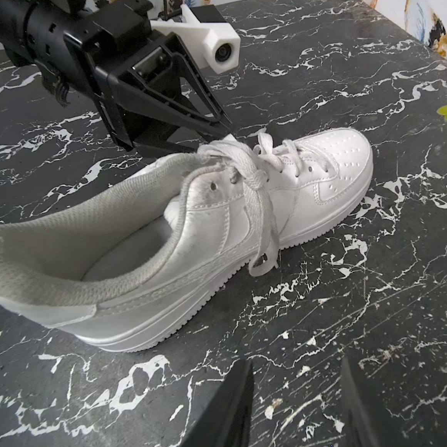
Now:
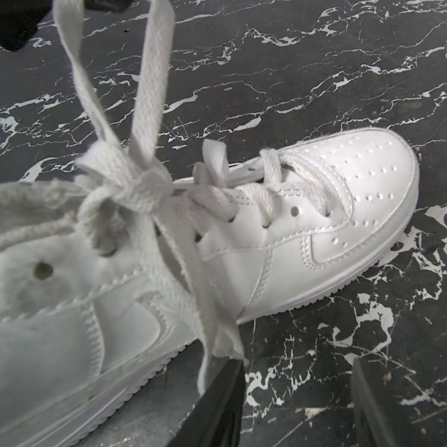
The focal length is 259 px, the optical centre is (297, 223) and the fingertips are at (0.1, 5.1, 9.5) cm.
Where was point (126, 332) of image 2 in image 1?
[237, 226]
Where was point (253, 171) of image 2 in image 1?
[283, 153]
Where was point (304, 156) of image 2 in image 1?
[307, 144]
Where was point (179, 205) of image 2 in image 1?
[258, 162]
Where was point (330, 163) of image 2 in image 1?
[322, 146]
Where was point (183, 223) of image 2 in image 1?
[258, 174]
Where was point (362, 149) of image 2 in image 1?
[339, 139]
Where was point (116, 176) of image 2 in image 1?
[233, 148]
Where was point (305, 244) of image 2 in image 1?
[316, 188]
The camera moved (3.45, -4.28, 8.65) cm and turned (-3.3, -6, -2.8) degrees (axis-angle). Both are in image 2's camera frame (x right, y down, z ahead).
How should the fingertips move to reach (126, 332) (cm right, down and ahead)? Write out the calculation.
Match in image 1: (237, 226)
Lens distortion: small
Without the rotation = (237, 226) rotated by (3.3, 6, 2.8) degrees = (265, 209)
Parallax in x = 265 - 126 = 139 px
Pixels from centre = 265 - 297 = -32 px
Depth = (focal length × move right - pixels from centre × move ahead) / parallax = (259 × 3.45 - (-32) × 8.65) / 139 = (893.55 - (-276.8)) / 139 = 1170.35 / 139 = 8.4 cm
Right of the camera ≈ -5.6 cm
Down from the camera ≈ 3.3 cm
Offset = (right, down, depth) - fingertips = (-5.6, 3.3, 8.4) - (0.1, 5.1, 9.5) = (-5.7, -1.8, -1.1) cm
Between the fingers? no
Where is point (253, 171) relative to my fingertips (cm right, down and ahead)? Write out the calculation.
Match in image 1: (283, 153)
Lens distortion: small
Without the rotation = (283, 153) rotated by (3.3, 6, 2.8) degrees = (314, 137)
Parallax in x = 314 - 253 = 61 px
Pixels from centre = 314 - 297 = 17 px
Depth = (focal length × move right - pixels from centre × move ahead) / parallax = (259 × 3.45 - 17 × 8.65) / 61 = (893.55 - 147.05) / 61 = 746.5 / 61 = 12.2 cm
Right of the camera ≈ -2.1 cm
Down from the camera ≈ -2.3 cm
Offset = (right, down, depth) - fingertips = (-2.1, -2.3, 12.2) - (0.1, 5.1, 9.5) = (-2.2, -7.4, 2.7) cm
Between the fingers? no
